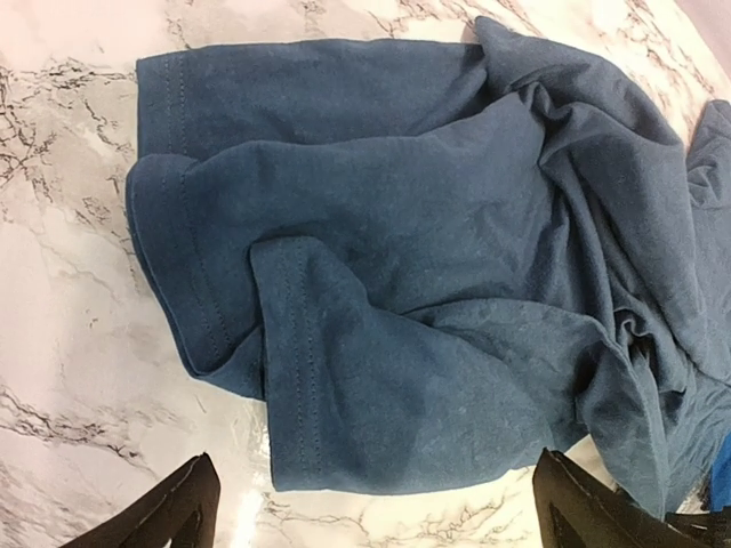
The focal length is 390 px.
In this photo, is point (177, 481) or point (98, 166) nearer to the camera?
point (177, 481)

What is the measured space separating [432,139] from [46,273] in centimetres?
16.4

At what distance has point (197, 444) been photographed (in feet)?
0.488

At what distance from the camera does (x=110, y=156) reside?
12.6 cm

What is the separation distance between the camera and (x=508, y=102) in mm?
149

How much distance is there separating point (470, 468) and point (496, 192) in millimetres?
124

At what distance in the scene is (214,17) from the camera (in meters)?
0.131

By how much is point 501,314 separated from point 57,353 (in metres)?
0.201

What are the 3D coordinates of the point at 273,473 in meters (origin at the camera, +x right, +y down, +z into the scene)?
(-0.040, 0.077, 0.138)

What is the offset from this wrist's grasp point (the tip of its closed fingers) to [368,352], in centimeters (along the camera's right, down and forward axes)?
(-0.3, -2.7, 4.8)

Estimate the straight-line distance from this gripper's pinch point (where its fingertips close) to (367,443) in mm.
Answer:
53

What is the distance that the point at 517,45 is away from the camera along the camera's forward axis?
145mm

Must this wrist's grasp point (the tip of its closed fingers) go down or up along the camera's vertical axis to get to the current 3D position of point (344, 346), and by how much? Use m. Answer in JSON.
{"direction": "up", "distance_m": 0.029}

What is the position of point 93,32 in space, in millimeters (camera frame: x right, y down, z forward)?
(-124, -110, 114)

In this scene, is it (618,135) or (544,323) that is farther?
(544,323)

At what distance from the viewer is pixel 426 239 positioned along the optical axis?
0.558ft

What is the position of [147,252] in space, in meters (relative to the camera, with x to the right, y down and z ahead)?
(-0.081, -0.010, 0.123)

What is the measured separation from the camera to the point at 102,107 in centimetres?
12.2

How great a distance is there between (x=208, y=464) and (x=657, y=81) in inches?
14.52

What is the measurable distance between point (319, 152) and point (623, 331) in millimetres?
199

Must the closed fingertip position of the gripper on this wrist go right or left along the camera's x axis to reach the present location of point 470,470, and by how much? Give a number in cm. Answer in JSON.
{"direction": "right", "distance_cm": 4.4}

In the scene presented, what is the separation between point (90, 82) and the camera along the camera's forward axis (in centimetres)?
11.8

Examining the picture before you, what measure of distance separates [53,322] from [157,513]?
11.4cm

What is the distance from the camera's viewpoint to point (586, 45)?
19.4 cm

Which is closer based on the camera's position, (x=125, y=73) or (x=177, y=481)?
(x=177, y=481)
